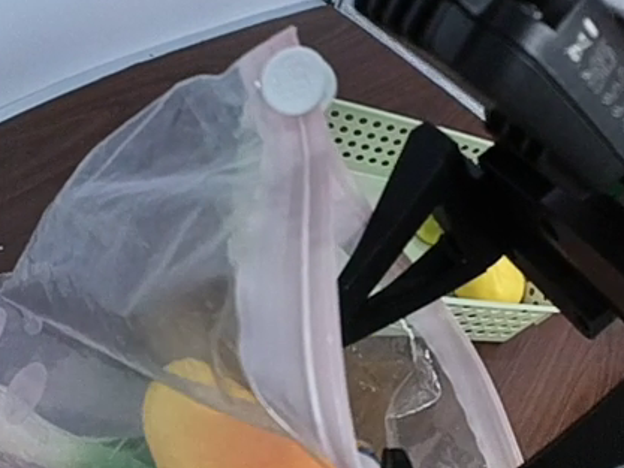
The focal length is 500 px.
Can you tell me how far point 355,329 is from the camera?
0.169 meters

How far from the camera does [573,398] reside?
0.447 m

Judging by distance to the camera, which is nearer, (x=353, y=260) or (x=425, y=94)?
(x=353, y=260)

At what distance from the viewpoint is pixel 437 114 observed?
26.17 inches

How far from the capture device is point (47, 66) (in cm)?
47.4

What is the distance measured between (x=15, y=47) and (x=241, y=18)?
0.332 metres

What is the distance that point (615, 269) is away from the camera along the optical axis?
99mm

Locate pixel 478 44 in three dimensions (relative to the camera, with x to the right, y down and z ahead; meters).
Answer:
(0.020, -0.024, 0.057)

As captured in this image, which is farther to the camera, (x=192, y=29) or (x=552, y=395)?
(x=192, y=29)

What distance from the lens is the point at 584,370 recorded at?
0.473 meters

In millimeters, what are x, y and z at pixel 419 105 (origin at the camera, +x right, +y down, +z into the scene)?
(146, -176, 664)

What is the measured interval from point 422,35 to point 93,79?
0.537 meters

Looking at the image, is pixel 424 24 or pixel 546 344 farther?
pixel 546 344

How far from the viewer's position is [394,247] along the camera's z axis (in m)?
0.153

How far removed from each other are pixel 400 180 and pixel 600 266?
66mm

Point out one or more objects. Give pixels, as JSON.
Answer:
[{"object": "zipper", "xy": [295, 241]}]

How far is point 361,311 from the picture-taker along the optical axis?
170mm

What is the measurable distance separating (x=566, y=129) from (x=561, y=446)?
70 mm
